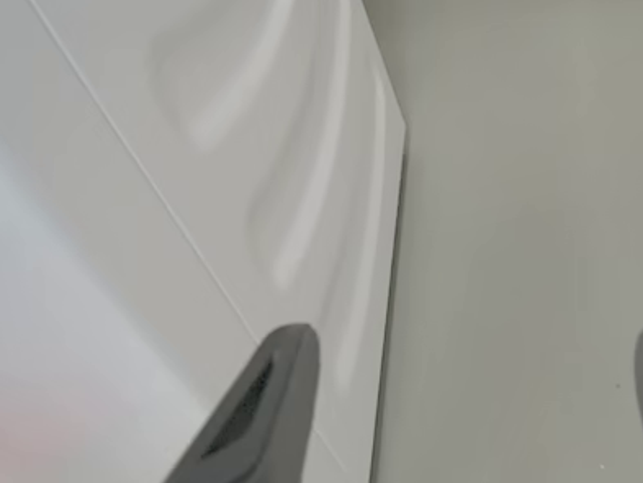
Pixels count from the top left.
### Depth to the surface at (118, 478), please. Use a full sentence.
The surface at (118, 478) appears at a camera distance of 408 millimetres.

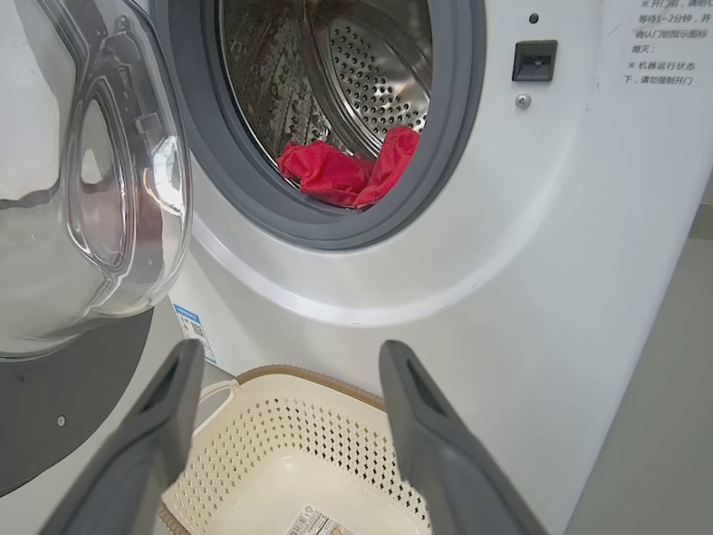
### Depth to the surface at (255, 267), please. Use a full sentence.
The surface at (255, 267) appears at a camera distance of 550 millimetres.

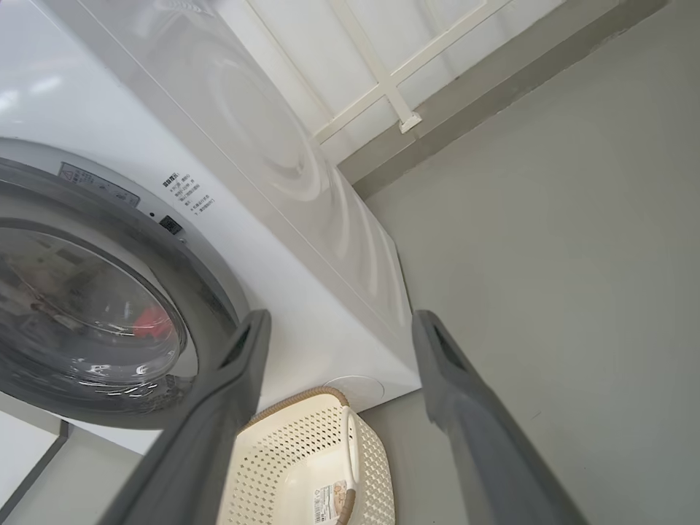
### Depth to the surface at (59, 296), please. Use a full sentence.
The surface at (59, 296) appears at a camera distance of 516 millimetres.

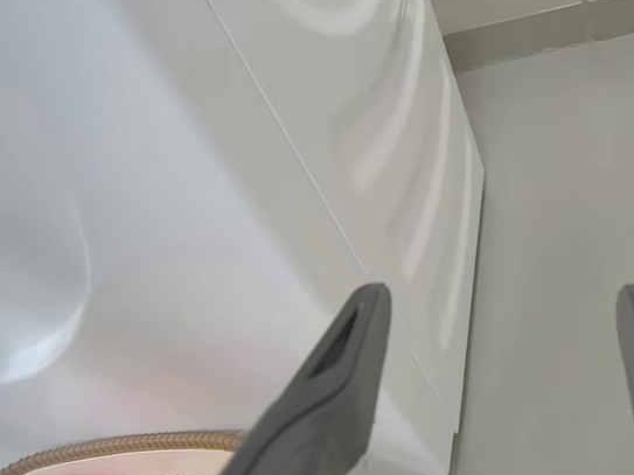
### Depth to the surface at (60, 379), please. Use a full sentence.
The surface at (60, 379) appears at a camera distance of 470 millimetres.

